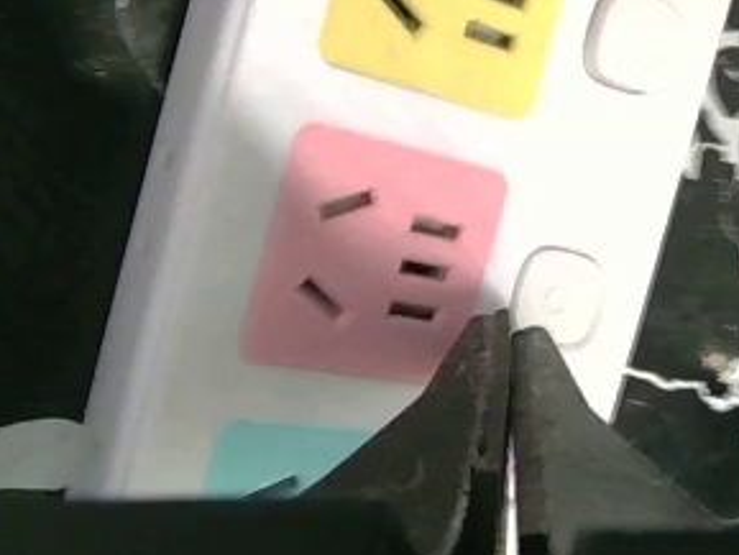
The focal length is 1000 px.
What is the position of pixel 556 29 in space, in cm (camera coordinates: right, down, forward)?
(2.8, -3.8, 14.7)

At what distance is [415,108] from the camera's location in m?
0.144

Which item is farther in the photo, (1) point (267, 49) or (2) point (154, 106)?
(2) point (154, 106)

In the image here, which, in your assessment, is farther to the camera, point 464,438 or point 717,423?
point 717,423

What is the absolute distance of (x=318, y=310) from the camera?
0.482 feet

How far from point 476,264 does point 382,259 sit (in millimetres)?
16

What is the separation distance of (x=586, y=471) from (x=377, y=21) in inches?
2.97

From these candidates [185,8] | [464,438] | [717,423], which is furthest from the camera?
[717,423]

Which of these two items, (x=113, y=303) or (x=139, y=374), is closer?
(x=139, y=374)

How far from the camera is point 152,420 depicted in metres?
0.143

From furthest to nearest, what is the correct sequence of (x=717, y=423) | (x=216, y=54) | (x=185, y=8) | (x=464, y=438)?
(x=717, y=423) > (x=185, y=8) > (x=216, y=54) > (x=464, y=438)

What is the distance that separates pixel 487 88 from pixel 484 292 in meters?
0.032

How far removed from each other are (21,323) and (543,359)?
0.080 metres

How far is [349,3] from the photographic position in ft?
0.450

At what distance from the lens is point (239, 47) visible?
135 millimetres

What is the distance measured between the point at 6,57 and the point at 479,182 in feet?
0.231

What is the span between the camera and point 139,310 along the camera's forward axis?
0.143 metres

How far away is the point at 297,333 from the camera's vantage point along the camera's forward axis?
14.7cm

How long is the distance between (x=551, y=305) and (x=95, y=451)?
0.234 feet

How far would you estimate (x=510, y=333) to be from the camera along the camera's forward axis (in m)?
0.153

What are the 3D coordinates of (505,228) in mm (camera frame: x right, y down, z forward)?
(21, -8, 155)

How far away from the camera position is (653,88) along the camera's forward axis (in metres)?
0.155

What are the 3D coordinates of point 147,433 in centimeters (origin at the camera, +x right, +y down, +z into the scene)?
(-3.0, 2.1, 14.3)
